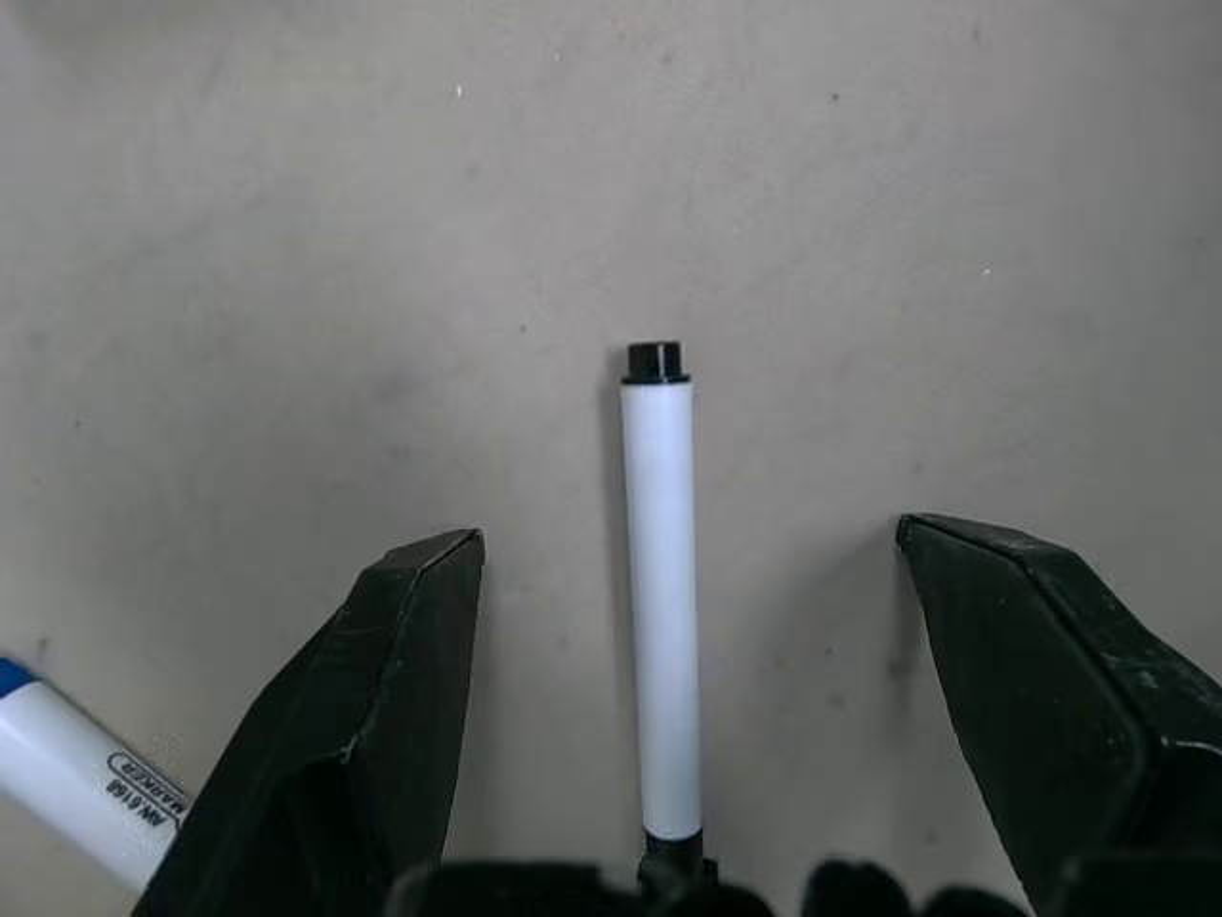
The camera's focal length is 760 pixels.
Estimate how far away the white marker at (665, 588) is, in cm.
11.4
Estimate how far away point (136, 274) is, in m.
0.113
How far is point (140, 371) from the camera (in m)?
0.116
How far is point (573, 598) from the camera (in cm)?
11.7
